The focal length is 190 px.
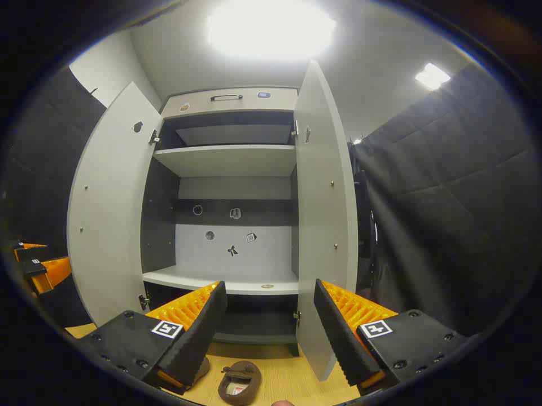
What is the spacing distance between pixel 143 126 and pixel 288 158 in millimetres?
498

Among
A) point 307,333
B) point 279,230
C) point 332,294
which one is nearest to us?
point 332,294

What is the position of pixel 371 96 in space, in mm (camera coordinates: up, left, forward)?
(1248, -1029, 1335)

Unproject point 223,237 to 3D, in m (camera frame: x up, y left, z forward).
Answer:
(-0.162, 0.195, 0.715)

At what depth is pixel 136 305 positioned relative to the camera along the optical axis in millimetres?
321

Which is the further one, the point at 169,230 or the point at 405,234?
the point at 405,234

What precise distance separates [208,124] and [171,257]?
2.035 feet

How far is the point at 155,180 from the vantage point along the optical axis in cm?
53.9

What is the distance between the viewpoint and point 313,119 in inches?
13.16

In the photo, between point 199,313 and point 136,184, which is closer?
point 199,313

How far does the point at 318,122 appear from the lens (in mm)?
310

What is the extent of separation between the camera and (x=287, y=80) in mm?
1439

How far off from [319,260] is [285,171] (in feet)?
1.637

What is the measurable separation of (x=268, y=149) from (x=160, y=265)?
596 mm

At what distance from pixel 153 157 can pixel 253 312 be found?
73.2 centimetres

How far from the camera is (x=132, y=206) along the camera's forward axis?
0.400 metres

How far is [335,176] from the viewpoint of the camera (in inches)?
9.62

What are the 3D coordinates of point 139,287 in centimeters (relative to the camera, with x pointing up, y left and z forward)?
(-27.5, 38.3, 36.7)

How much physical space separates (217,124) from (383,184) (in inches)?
41.77

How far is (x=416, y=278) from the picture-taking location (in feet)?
2.153

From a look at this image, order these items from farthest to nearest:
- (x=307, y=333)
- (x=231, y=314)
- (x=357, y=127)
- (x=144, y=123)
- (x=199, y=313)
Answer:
(x=357, y=127) → (x=231, y=314) → (x=144, y=123) → (x=307, y=333) → (x=199, y=313)

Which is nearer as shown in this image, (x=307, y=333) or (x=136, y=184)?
(x=307, y=333)

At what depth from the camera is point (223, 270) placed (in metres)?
0.681
